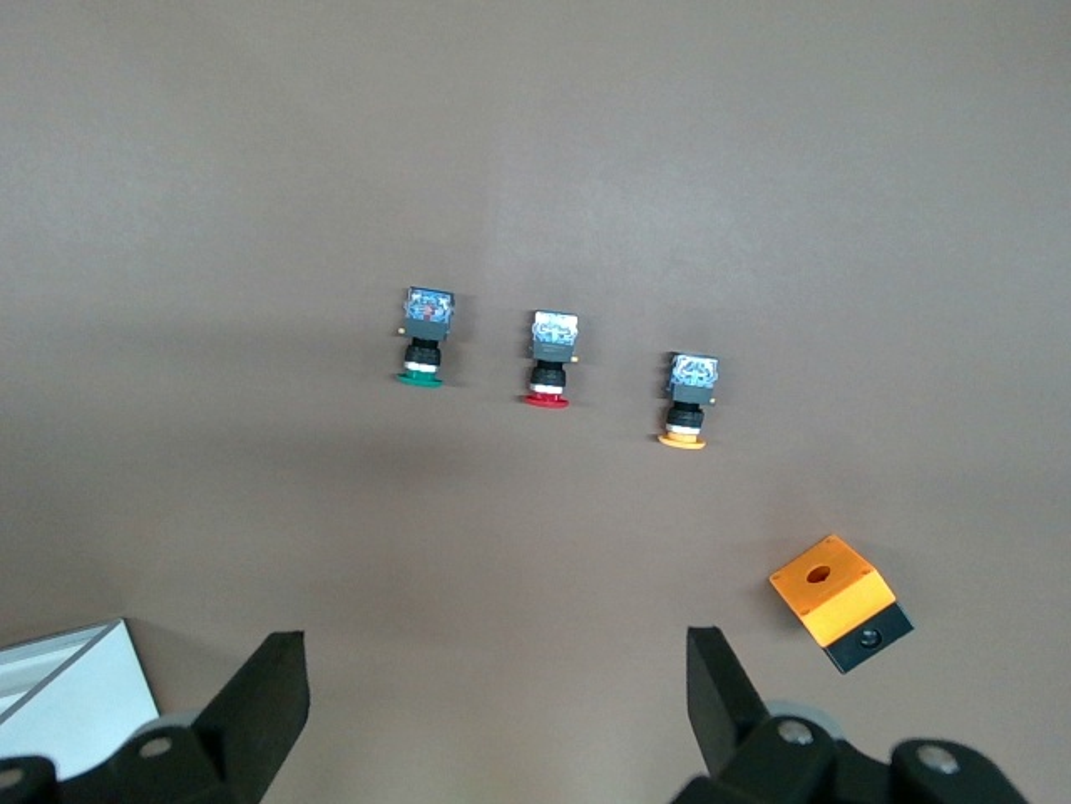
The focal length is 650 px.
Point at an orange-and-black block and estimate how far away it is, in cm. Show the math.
Location: (830, 587)
Endpoints: (807, 628), (879, 574)
Size in pixels = √((879 - 807)² + (628 - 574)²) = 90 px
Actual size ≈ 7.2 cm
Depth = focal length · actual size / size in pixels = 650 · 7.2 / 90 = 52.0 cm
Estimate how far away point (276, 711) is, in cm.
13.2
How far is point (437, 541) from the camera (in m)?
0.577
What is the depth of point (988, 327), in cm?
54.5
